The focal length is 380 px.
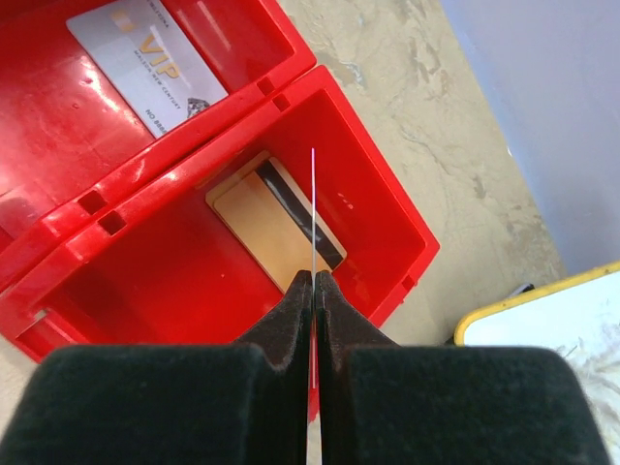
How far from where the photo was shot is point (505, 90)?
1.223 ft

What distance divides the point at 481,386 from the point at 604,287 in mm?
309

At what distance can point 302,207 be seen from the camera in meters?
0.255

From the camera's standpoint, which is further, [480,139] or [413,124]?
[480,139]

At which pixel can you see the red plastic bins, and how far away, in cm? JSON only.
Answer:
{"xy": [387, 202], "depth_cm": 20.5}

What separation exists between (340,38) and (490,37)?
16.0 centimetres

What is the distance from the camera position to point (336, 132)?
0.644 ft

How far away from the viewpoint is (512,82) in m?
0.363

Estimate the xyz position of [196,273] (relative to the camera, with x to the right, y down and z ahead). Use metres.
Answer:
(-0.070, 0.021, 0.220)

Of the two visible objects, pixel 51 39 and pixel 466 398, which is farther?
pixel 51 39

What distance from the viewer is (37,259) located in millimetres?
132

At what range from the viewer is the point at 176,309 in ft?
0.697

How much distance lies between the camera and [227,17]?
7.87 inches

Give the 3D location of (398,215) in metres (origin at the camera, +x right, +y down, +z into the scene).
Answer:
(0.044, -0.012, 0.206)

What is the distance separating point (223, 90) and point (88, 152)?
0.087 m

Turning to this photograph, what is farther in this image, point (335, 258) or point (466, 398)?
point (335, 258)

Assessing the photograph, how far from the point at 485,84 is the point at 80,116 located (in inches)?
13.97

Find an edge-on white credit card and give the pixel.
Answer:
(314, 194)

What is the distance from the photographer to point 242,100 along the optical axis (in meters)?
0.164
